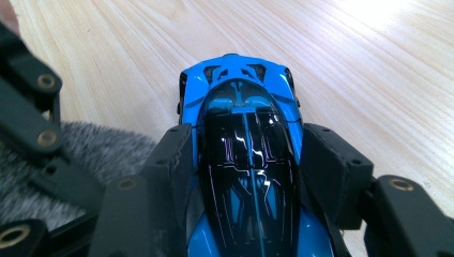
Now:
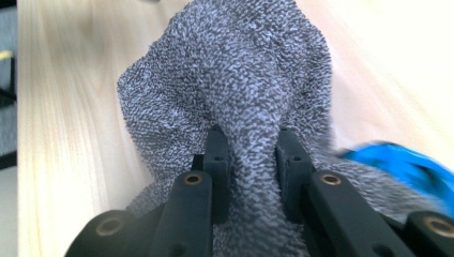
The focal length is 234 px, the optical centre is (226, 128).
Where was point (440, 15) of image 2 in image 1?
out of view
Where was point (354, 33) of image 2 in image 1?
out of view
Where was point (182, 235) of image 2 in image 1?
on the gripper
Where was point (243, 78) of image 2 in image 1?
out of view
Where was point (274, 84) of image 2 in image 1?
out of view
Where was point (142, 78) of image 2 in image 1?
out of view
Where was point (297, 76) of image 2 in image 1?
out of view
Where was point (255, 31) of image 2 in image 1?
out of view
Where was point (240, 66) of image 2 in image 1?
out of view
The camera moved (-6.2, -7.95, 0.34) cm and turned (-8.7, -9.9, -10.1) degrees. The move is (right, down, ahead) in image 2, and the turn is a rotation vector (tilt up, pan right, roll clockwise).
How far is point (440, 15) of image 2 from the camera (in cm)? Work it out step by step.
Match in image 1: out of view, so can't triangulate
Depth by eye ~ 19.9 cm
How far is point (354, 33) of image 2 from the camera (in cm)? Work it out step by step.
Match in image 1: out of view, so can't triangulate
Depth by eye ~ 20.0 cm
